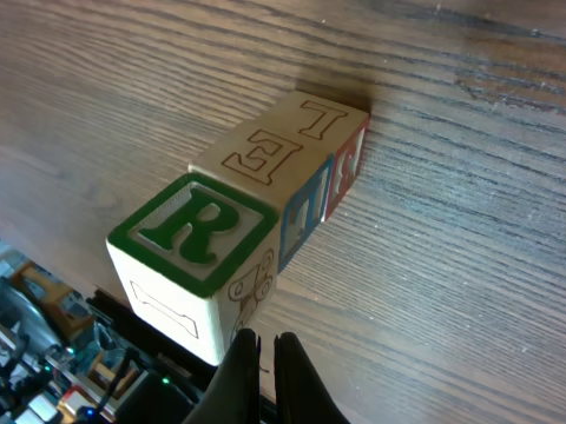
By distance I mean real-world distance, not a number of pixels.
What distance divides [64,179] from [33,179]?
0.220 feet

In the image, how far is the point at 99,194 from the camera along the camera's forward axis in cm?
29.2

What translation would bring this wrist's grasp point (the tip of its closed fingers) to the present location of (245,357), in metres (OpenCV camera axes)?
(-0.006, -0.005, -0.018)

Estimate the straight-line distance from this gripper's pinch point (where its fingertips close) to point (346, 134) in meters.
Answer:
0.067

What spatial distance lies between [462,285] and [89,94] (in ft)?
0.712

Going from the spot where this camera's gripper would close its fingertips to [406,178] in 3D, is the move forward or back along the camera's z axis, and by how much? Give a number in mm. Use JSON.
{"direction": "forward", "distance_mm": 44}

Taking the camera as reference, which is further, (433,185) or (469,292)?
(469,292)

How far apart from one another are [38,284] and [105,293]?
181.0 centimetres

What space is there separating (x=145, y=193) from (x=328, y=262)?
133mm

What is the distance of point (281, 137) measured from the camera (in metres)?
0.113

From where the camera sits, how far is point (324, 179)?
113 millimetres

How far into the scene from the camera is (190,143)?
0.193 metres

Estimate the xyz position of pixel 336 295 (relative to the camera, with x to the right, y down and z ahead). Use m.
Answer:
(0.029, 0.044, 0.205)

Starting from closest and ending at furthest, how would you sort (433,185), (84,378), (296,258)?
(433,185)
(296,258)
(84,378)

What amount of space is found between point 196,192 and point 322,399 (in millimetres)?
57

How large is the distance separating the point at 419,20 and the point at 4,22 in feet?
0.780

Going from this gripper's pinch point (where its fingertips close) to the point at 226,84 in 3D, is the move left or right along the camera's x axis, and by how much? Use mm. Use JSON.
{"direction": "left", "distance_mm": 22}

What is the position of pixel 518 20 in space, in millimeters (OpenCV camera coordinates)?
(58, -48, 95)

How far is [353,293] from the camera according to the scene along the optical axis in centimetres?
19.7

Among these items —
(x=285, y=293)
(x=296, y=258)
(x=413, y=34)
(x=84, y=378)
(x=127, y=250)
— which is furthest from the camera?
(x=84, y=378)

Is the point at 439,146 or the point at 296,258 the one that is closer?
the point at 439,146

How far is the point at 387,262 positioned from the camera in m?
0.170

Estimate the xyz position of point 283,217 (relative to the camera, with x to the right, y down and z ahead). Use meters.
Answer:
(0.000, 0.001, 0.094)

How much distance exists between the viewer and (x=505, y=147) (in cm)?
11.5

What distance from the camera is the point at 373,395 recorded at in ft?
0.817

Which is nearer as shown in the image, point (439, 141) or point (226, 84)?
point (439, 141)

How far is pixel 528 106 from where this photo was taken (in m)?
0.105
